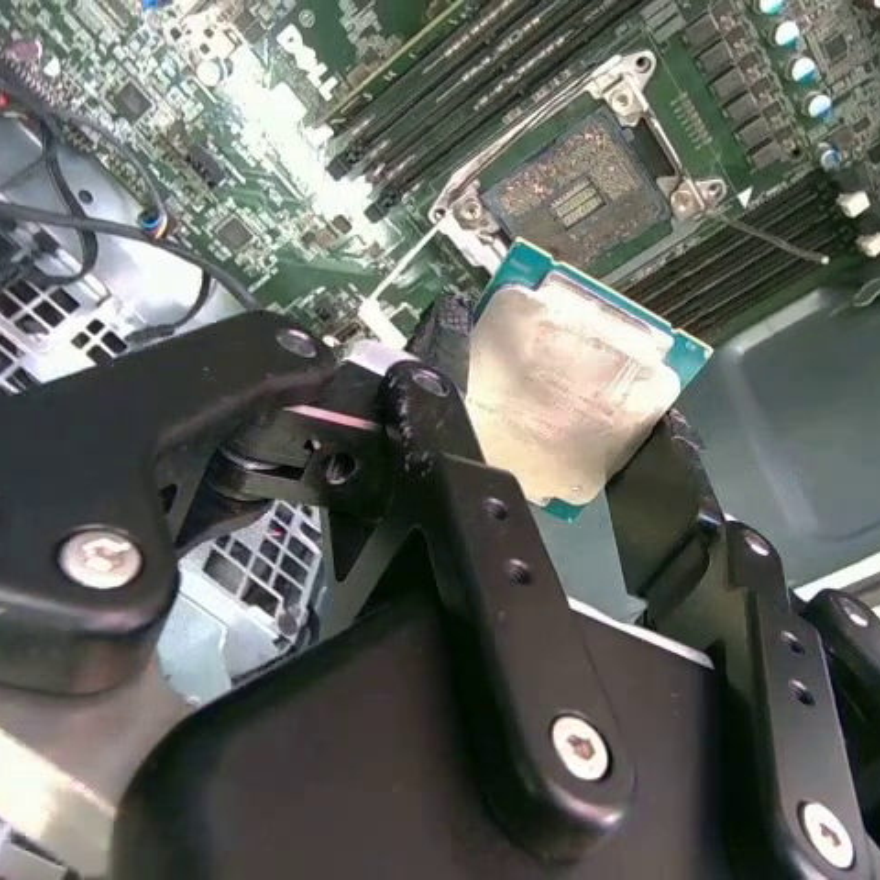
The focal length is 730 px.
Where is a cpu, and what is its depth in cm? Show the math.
Pixel: (569, 374)
Opposite edges: (471, 337), (644, 437)
Size in the image = √((644 − 471)² + (437 − 337)²) = 200 px
True size ≈ 4.1 cm
Depth = focal length × true size / size in the image = 730 × 4.1 / 200 = 15.0 cm
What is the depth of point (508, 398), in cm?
14.5
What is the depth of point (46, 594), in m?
0.055
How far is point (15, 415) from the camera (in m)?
0.068
